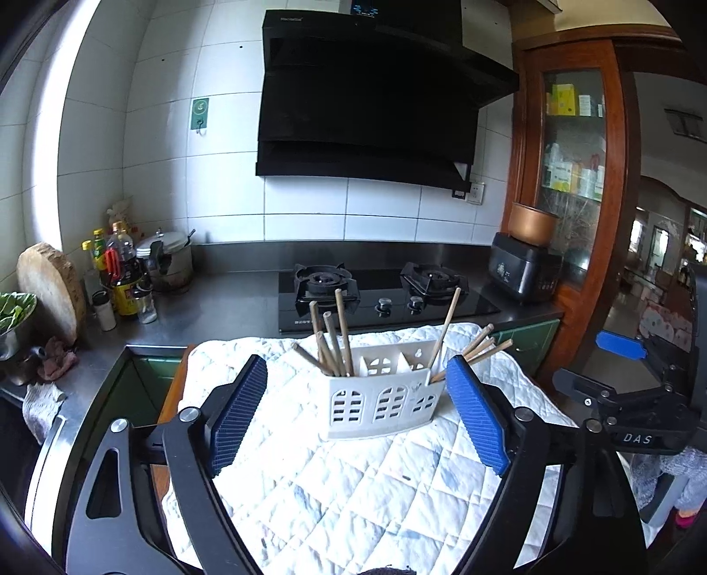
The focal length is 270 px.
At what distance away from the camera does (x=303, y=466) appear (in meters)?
0.33

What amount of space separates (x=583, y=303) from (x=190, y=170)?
66.15 inches

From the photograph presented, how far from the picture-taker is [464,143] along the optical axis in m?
0.99

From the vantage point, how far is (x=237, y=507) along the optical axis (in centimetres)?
24.4

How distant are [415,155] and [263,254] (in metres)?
0.73

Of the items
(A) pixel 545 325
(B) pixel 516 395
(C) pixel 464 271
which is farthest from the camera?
(C) pixel 464 271

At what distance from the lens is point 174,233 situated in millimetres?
831

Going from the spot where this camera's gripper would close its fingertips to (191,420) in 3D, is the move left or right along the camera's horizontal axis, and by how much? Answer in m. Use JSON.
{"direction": "left", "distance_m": 0.054}

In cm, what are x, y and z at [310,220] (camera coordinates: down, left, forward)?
(-26.6, 18.5, 106.7)

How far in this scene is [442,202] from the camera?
3.844 feet

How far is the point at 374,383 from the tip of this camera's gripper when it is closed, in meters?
0.22

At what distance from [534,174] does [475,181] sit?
32.7cm

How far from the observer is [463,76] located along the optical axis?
70.4 centimetres

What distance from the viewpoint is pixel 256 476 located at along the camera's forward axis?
0.30m

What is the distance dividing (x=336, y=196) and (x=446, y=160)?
19.47 inches

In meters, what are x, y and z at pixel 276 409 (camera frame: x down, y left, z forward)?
(0.213, 0.139, 0.423)

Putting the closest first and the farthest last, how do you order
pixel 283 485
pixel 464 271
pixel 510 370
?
pixel 283 485, pixel 510 370, pixel 464 271

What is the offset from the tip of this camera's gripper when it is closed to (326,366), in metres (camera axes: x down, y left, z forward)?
(0.061, 0.036, 0.184)

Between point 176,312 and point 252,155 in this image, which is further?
point 252,155

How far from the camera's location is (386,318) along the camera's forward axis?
0.80 m

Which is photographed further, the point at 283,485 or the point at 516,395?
the point at 516,395

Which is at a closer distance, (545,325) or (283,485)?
(283,485)

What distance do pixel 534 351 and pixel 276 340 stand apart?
100.3 cm

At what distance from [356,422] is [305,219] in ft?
2.82

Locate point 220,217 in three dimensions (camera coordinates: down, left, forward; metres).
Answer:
(-0.273, 0.541, 0.962)

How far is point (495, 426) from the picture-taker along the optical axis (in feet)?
0.24

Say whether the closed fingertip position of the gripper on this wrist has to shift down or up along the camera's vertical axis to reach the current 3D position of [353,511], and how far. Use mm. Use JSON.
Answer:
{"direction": "down", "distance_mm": 258}
